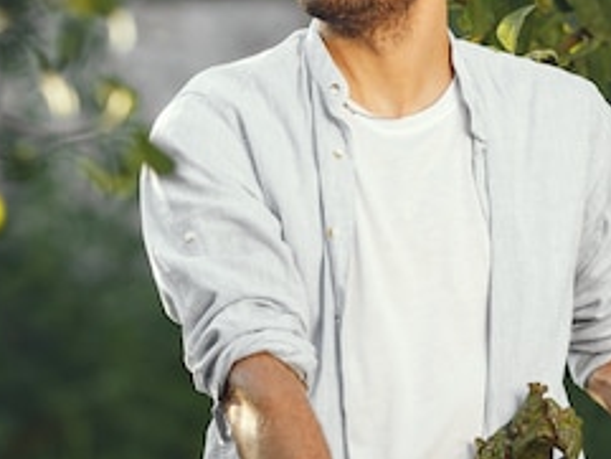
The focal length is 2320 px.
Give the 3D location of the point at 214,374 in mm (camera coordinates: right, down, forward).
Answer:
(-99, 157, 2524)

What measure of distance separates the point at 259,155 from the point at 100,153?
3.68 feet

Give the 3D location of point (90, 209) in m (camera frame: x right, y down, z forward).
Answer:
(-0.69, -0.06, 7.38)

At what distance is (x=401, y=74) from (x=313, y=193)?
20cm

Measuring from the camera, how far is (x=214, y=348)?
99.1 inches

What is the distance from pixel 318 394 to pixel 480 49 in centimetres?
50

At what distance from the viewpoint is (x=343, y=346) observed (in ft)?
8.80

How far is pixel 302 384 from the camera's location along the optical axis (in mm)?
2510

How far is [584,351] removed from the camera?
300 cm

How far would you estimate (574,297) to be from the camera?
297 cm

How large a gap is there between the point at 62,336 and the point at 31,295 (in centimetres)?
15

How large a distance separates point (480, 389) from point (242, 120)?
42cm

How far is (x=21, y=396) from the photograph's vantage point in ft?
23.0

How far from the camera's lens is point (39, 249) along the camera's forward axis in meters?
7.07

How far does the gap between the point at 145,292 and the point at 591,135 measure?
14.7ft

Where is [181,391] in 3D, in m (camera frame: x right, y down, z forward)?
(-0.39, 0.51, 7.28)

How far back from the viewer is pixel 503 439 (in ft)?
8.61

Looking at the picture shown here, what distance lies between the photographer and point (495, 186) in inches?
109
